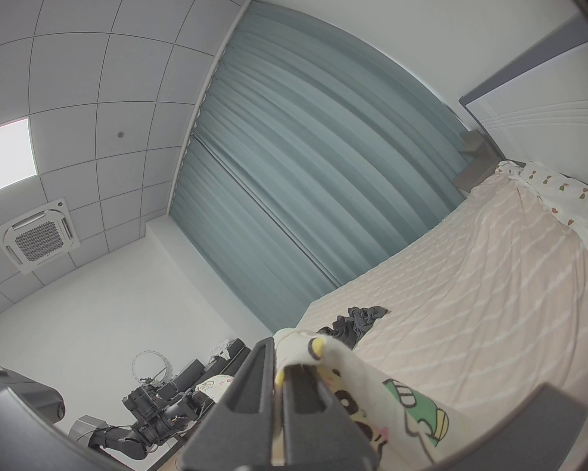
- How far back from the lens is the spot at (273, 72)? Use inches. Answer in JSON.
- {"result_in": 55.9}
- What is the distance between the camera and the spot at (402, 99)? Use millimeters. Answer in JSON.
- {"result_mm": 1151}
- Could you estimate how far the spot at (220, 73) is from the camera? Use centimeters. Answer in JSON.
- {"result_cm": 161.6}
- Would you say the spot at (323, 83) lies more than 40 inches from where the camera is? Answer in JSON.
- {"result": true}
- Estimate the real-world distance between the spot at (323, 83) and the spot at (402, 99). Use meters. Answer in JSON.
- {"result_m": 0.625}
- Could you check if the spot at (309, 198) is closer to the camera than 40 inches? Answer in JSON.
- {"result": false}
